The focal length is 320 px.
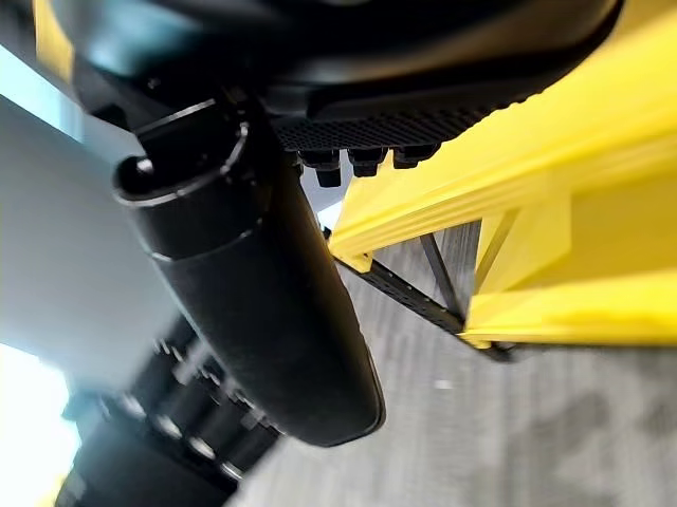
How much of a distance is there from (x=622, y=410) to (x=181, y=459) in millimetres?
723

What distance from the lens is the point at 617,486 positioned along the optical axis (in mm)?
518

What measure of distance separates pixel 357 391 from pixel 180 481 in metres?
0.125

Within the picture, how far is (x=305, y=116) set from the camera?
2.40 inches

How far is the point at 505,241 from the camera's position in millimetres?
670

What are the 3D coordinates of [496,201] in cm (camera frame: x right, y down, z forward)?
(13.5, -5.3, 26.9)

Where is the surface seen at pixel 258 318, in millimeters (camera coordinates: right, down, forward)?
(-17, 12, 70)

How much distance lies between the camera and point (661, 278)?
447 mm

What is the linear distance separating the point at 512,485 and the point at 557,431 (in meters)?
0.141

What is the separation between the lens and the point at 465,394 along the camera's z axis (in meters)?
0.792

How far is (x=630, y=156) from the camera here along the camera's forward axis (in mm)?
206

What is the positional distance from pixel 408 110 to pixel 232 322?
0.187 ft

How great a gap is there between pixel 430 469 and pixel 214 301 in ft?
2.966

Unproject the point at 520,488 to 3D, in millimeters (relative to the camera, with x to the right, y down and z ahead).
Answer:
(359, 440, 618)

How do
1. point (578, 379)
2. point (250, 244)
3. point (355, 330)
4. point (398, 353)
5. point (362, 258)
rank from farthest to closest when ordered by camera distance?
point (398, 353), point (578, 379), point (362, 258), point (355, 330), point (250, 244)

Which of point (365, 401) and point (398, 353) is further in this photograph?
point (398, 353)

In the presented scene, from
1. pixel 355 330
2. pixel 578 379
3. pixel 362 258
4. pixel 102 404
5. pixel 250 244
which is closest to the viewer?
pixel 250 244

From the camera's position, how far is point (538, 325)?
548 millimetres

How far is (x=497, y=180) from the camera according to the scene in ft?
0.890

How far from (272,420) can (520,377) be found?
784mm

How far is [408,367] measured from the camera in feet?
3.221

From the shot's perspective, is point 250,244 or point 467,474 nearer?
point 250,244

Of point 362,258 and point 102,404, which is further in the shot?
point 362,258
